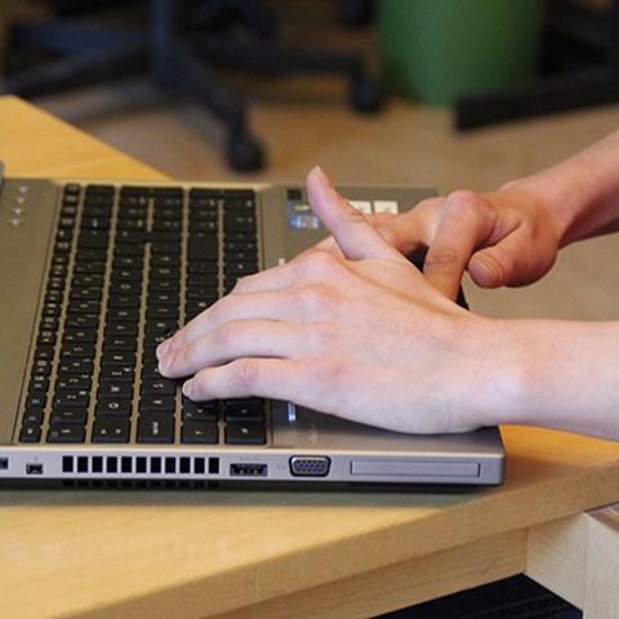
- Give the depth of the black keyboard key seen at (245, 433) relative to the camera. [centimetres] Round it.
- roughly 98 cm
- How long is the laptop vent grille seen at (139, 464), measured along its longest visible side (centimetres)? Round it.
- roughly 7 cm
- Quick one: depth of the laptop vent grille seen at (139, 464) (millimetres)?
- roughly 969 mm
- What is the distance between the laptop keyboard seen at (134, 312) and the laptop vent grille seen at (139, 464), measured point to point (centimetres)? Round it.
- roughly 12 cm
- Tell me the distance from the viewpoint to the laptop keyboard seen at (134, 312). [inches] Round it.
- roughly 42 in
